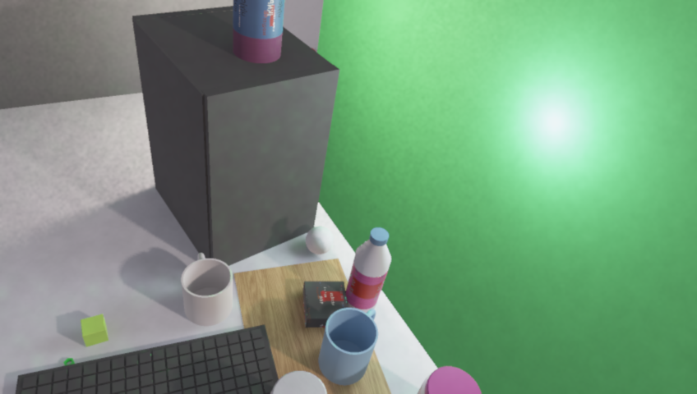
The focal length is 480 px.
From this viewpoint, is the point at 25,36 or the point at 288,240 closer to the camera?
the point at 288,240

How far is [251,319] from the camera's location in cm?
82.7

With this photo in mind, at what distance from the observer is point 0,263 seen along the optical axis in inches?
32.80

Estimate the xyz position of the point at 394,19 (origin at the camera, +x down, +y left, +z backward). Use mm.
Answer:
(-431, -113, -1154)

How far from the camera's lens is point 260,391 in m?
0.718

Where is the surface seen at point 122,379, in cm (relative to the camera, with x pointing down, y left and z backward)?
(27.0, 33.3, -70.2)

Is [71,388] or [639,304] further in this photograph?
[639,304]

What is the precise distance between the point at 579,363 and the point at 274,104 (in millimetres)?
746

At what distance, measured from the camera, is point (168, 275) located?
87.0cm

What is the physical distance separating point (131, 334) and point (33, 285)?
0.203 metres

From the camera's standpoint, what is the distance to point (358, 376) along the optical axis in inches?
29.93

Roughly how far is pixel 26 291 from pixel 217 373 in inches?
14.35

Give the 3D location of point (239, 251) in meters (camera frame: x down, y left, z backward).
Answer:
(0.104, 0.206, -0.902)

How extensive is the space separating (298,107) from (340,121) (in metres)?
0.739

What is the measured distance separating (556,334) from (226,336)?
2.091ft

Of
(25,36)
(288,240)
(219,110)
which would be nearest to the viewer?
(219,110)

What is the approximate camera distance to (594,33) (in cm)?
74.3

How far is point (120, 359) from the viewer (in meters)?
0.721

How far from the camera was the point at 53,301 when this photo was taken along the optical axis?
79.5cm

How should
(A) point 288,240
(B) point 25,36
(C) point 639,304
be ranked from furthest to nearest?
1. (B) point 25,36
2. (A) point 288,240
3. (C) point 639,304

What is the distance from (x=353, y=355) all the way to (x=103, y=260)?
1.635 ft

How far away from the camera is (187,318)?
811 mm
